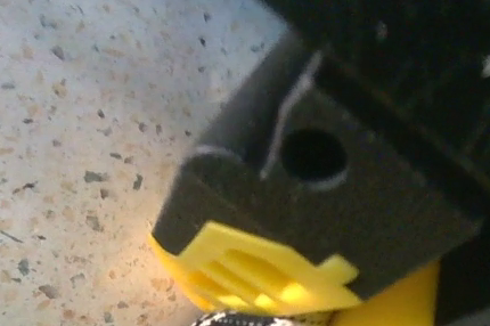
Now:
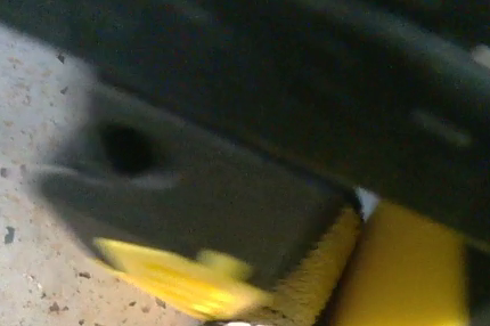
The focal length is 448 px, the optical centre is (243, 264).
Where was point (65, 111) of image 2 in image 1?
[199, 86]
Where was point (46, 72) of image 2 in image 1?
[189, 50]
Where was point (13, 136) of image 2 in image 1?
[154, 97]
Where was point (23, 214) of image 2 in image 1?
[151, 167]
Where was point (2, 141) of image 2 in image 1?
[145, 100]
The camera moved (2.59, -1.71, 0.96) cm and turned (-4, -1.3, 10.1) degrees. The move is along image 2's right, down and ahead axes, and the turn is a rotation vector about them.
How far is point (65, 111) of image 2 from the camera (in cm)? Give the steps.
Match in image 1: (199, 86)
Lens distortion: small
Without the rotation = (199, 86) rotated by (4, 1.3, -10.1) degrees = (174, 59)
Shift in x = 174 − 65 = 109 px
Pixels from centre = 174 − 243 = -69 px
Depth = (focal length × move right − pixels from centre × move ahead) ÷ shift = (448 × 2.59 − (-69) × 0.96) ÷ 109 = (1160.32 − (-66.24)) ÷ 109 = 1226.56 ÷ 109 = 11.3 cm
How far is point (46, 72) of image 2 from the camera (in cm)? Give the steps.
Match in image 1: (189, 50)
Lens distortion: small
Without the rotation = (189, 50) rotated by (4, 1.3, -10.1) degrees = (157, 24)
Shift in x = 157 − 46 = 111 px
Pixels from centre = 157 − 243 = -86 px
Depth = (focal length × move right − pixels from centre × move ahead) ÷ shift = (448 × 2.59 − (-86) × 0.96) ÷ 111 = (1160.32 − (-82.56)) ÷ 111 = 1242.88 ÷ 111 = 11.2 cm
